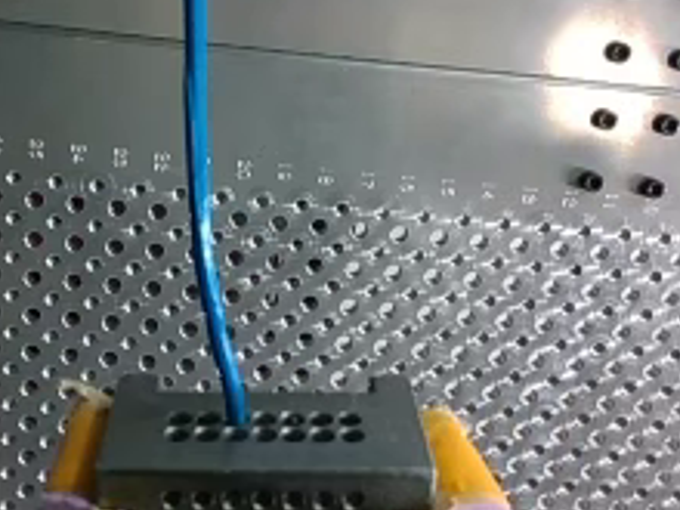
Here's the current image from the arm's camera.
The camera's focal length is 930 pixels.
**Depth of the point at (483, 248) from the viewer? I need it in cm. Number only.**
47

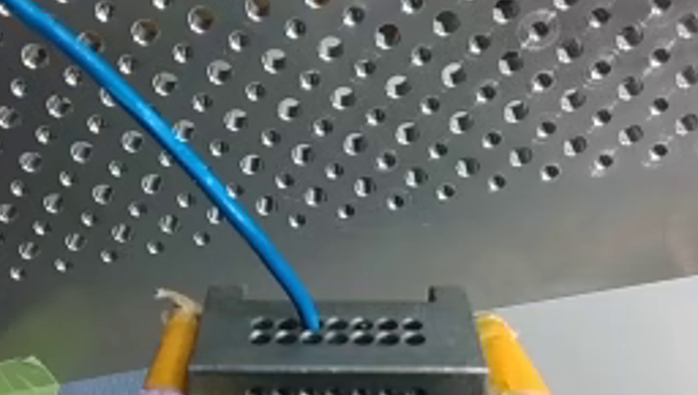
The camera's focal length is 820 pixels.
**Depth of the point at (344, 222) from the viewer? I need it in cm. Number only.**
33

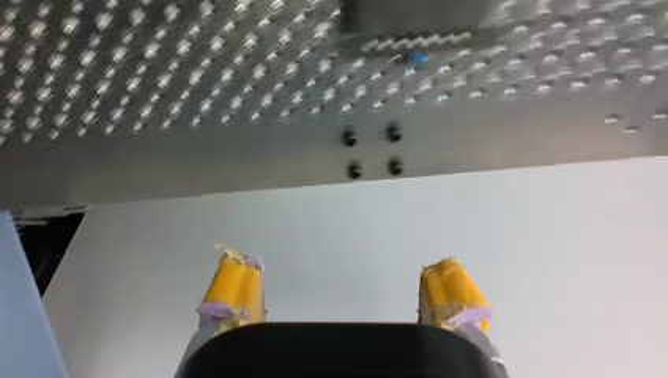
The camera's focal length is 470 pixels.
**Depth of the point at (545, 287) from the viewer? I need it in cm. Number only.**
74

